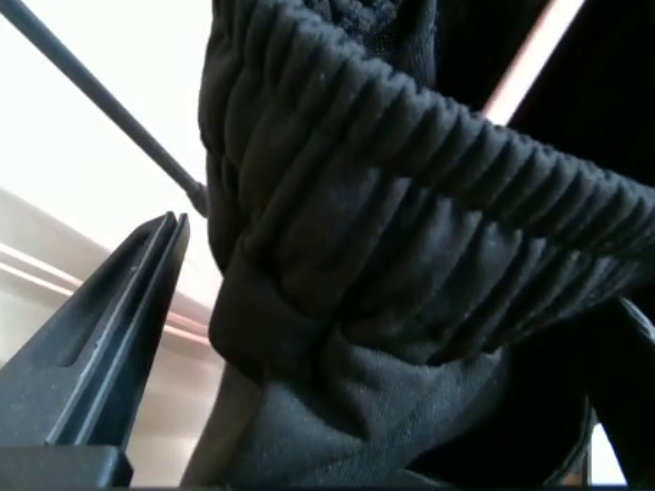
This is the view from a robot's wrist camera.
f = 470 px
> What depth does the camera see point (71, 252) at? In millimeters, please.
776 millimeters
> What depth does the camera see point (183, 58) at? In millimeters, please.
1028 millimeters
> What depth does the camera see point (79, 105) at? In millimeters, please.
766 millimeters
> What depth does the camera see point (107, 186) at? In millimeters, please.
886 millimeters
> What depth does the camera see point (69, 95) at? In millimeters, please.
746 millimeters
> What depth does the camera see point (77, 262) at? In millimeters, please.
793 millimeters
